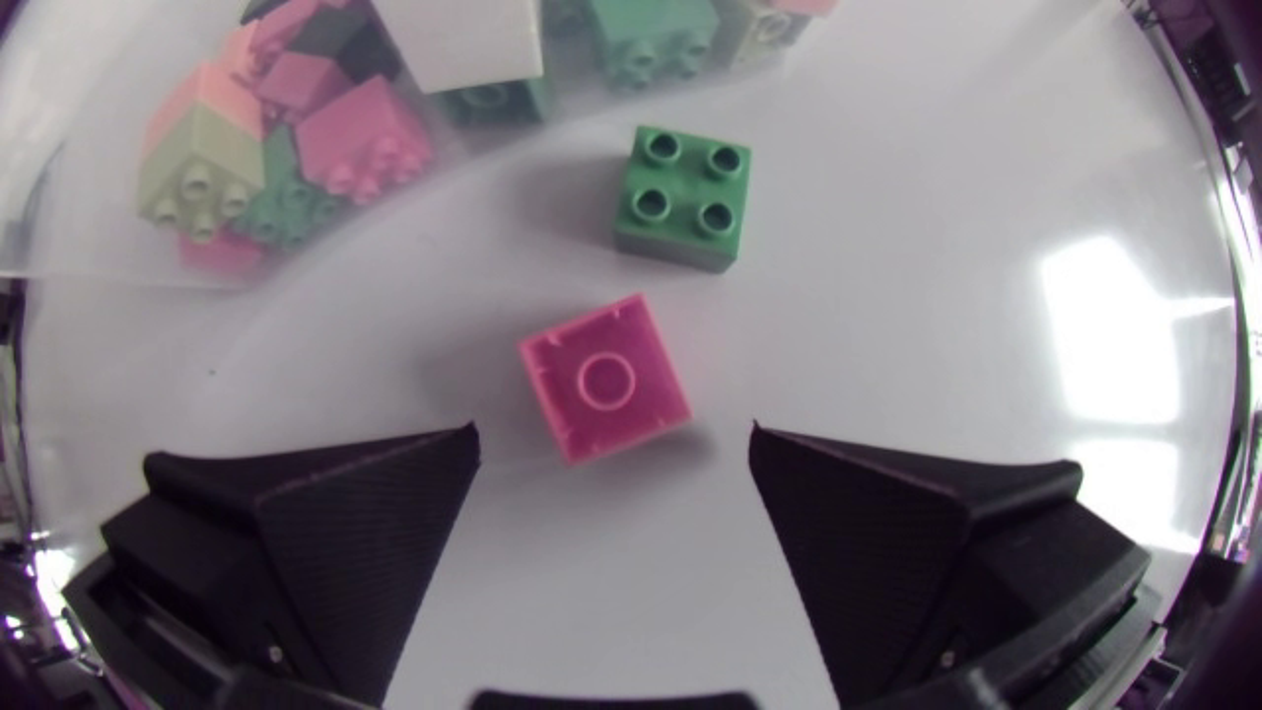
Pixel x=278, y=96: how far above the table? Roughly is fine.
Approximately 4 centimeters.

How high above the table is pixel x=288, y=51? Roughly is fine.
Approximately 4 centimeters.

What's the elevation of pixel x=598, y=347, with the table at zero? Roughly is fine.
Approximately 2 centimeters.

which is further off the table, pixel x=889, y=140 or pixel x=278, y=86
Pixel x=278, y=86.

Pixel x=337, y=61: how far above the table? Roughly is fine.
Approximately 3 centimeters.

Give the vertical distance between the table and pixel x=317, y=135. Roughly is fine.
Approximately 4 centimeters.

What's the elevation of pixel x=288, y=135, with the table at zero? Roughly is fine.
Approximately 4 centimeters.

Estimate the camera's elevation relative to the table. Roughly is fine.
Approximately 12 centimeters.

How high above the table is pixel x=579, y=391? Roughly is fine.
Approximately 2 centimeters.

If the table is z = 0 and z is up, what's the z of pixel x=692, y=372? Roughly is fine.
Approximately 0 centimeters.

